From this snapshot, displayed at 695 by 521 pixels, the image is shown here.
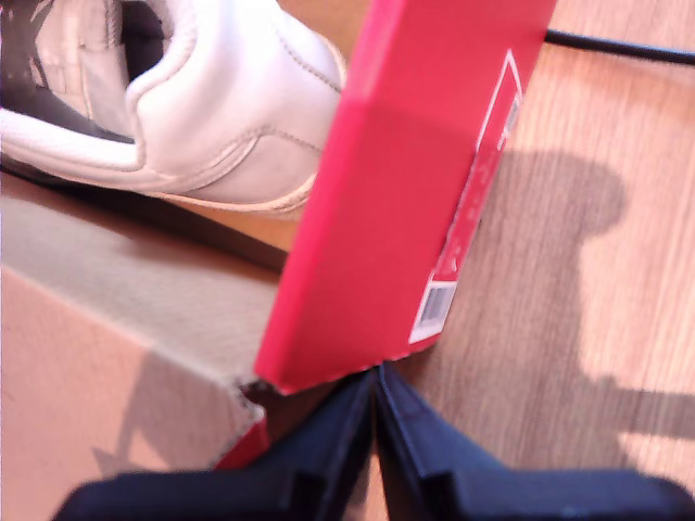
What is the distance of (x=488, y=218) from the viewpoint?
7.26 inches

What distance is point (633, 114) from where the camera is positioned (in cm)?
16.8

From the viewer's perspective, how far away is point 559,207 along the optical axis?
17.5 cm

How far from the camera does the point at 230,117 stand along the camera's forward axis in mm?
126

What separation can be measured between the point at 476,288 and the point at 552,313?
0.028 metres

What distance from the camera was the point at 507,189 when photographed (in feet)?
0.598

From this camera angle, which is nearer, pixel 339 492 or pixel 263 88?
pixel 339 492

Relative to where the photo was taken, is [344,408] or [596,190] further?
[596,190]

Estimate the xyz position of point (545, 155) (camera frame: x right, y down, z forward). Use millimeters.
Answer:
(67, -41, 178)

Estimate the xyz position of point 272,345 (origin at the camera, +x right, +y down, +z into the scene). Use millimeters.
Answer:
(-15, 13, 86)

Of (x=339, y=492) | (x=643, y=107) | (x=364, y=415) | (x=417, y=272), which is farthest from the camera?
(x=643, y=107)

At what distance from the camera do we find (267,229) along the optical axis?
21.9 cm

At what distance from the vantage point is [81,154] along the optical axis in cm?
13.7

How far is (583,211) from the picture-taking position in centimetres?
17.2

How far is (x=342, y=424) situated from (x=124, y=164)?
3.67 inches

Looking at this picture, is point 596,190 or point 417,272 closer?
point 417,272

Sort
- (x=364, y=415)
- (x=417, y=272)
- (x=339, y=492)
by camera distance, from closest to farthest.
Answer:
(x=339, y=492) → (x=364, y=415) → (x=417, y=272)

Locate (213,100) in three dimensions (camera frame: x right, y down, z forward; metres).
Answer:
(-0.036, -0.042, 0.120)

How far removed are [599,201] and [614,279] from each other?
0.027m

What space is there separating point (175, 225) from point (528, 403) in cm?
17.8

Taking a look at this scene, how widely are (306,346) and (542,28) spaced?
149mm

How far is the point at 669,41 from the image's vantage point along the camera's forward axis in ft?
0.540
